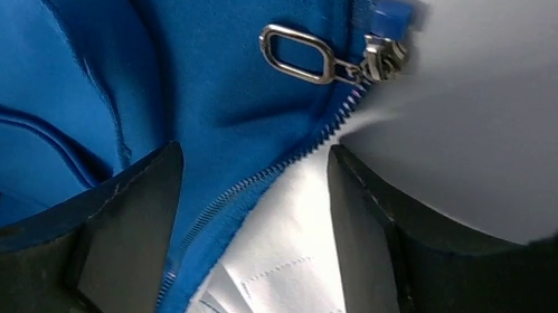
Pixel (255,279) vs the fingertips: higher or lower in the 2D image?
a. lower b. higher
a

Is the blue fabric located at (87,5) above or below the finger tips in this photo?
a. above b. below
a

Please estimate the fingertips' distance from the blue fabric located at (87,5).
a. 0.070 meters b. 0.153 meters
a

